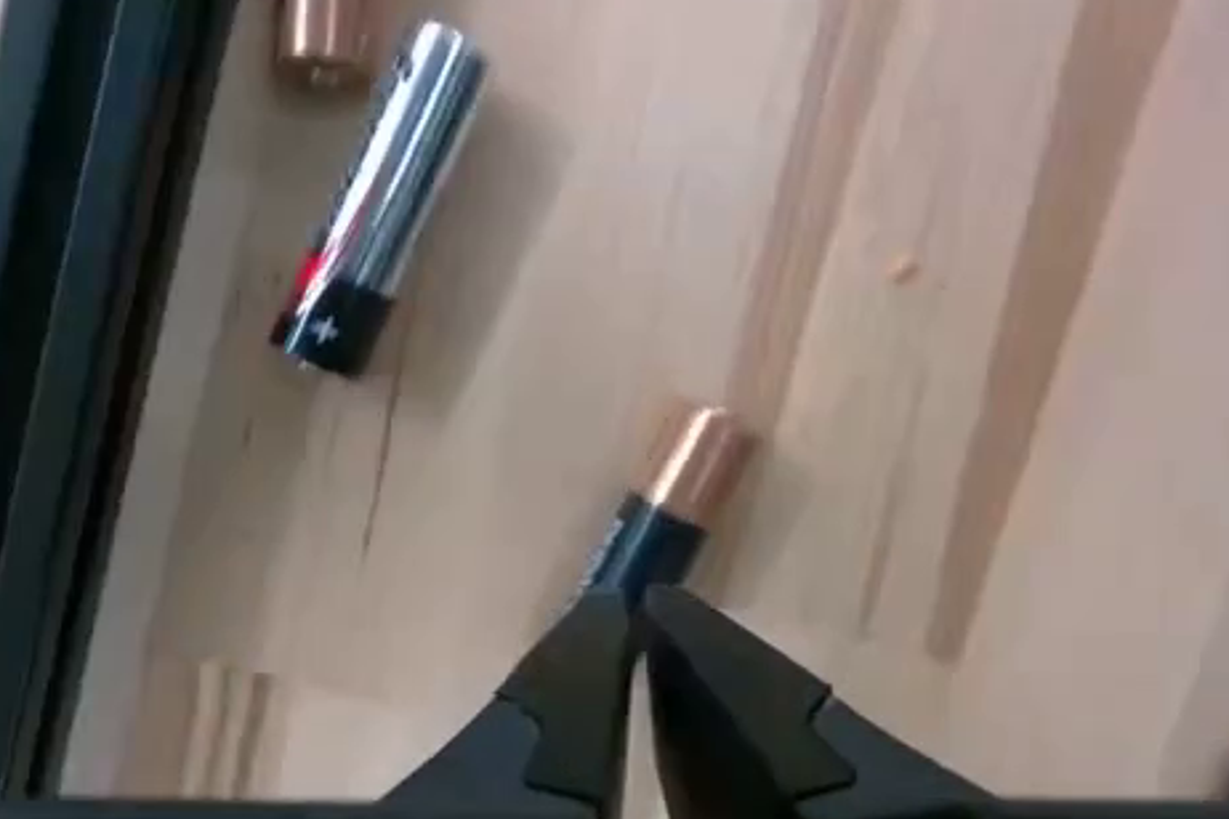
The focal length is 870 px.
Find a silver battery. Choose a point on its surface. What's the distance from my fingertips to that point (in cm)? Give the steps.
Where the fingertips would meet: pixel (647, 629), depth ≈ 11.0 cm
Silver battery: pixel (376, 190), depth ≈ 11.4 cm
Ahead = object depth - fingertip depth = 11.4 - 11.0 = 0.4 cm
Right of the fingertips ≈ -3.5 cm
Down from the fingertips ≈ -5.7 cm
Total distance = sqrt(ahead^2 + right^2 + down^2) = sqrt(0.4^2 + (-3.5)^2 + (-5.7)^2) = 6.7 cm
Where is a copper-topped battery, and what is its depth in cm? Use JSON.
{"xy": [674, 501], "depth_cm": 13.3}
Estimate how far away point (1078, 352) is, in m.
0.140
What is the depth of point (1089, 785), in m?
0.150
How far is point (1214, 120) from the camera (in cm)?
13.7
